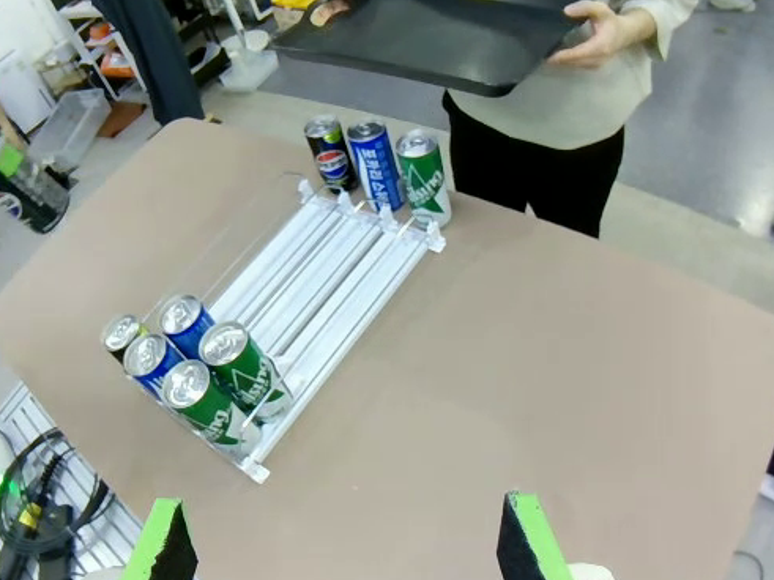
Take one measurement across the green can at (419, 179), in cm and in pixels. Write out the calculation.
Physical size: about 5.1 cm
Edge pixels: (403, 182), (444, 175)
Size in the image = sqrt((444 - 403)^2 + (182 - 175)^2) = 42 px
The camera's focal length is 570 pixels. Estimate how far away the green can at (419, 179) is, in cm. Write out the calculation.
Distance = focal length * physical size / size in the image = 570 * 5.1 / 42 = 69.2 cm
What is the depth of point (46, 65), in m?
3.18
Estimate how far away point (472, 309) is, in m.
0.67
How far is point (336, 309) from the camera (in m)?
0.71
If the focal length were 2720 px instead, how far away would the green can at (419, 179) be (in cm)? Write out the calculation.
Distance = focal length * physical size / size in the image = 2720 * 5.1 / 42 = 330.3 cm
